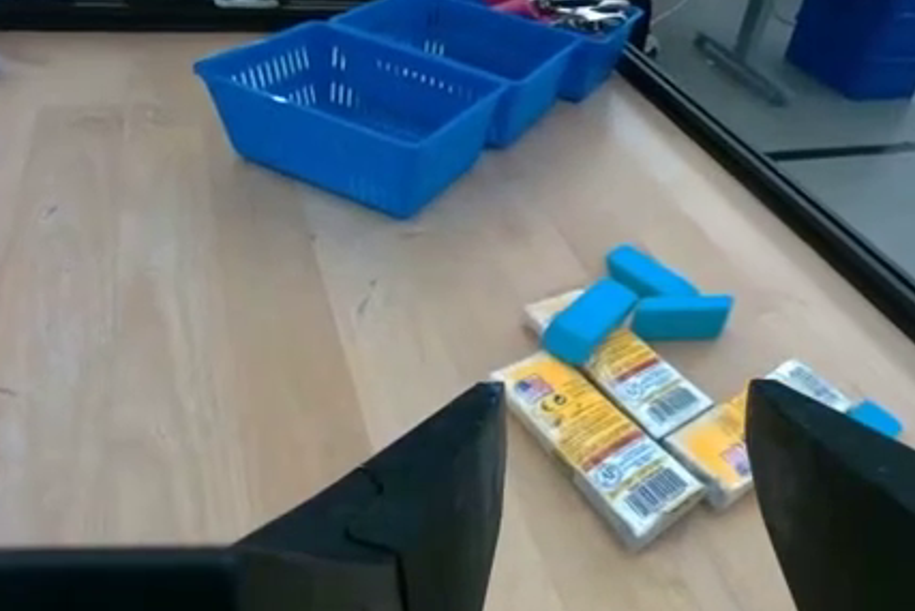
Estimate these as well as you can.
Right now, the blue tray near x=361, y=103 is 0.434 m from the gripper tips.
